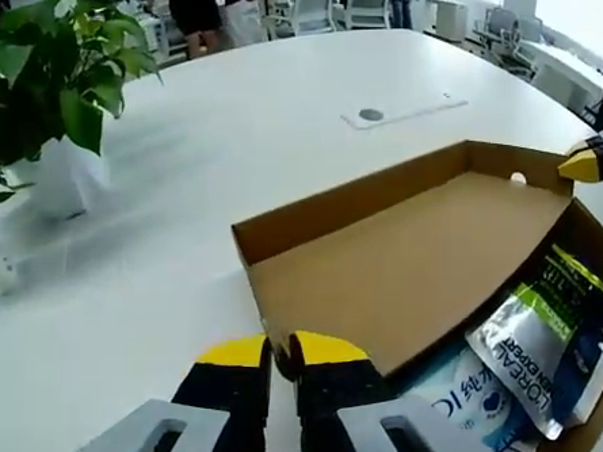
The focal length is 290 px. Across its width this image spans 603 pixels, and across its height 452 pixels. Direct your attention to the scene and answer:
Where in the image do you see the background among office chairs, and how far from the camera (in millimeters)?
(308,14), 2075 millimeters

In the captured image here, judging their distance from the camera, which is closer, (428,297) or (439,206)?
(428,297)

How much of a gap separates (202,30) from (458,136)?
2527 mm

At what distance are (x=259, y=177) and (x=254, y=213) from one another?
5.9 centimetres

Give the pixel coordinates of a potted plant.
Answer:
[29, 102]

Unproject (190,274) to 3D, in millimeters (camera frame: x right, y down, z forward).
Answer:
(-109, 49, 265)

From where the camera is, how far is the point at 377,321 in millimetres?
157

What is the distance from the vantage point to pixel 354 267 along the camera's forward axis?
0.681 ft

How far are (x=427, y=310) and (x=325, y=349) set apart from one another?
0.086 meters

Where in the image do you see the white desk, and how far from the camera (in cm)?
(179, 196), 33.6 cm

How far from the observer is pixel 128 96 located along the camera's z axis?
23.64 inches

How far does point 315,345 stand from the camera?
0.327ft

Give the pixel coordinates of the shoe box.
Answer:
[581, 432]

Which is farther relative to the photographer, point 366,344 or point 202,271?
point 202,271

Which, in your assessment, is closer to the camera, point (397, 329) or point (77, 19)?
point (397, 329)

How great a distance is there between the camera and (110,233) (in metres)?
0.301

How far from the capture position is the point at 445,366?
16.8 cm

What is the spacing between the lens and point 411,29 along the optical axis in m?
2.851

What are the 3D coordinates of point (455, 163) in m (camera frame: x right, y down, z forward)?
(0.188, -0.073, 0.305)

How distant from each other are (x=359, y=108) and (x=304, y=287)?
366 millimetres

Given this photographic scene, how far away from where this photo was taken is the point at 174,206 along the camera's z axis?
0.326 metres
